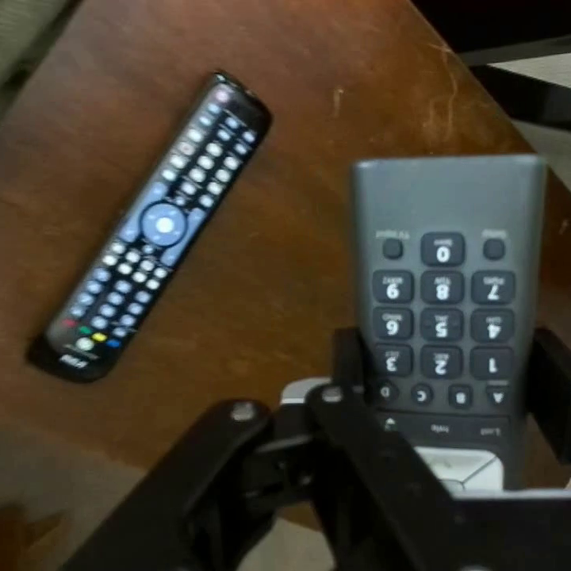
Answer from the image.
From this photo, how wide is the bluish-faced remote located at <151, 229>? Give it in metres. 0.043 metres wide.
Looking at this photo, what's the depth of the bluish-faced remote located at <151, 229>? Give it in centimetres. Estimated at 35.5 centimetres.
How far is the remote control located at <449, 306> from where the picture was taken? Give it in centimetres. 15.4 centimetres.
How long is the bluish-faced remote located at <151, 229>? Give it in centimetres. Roughly 21.3 centimetres at its longest.
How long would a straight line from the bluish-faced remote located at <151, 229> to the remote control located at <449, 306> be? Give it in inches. ~9.9 inches
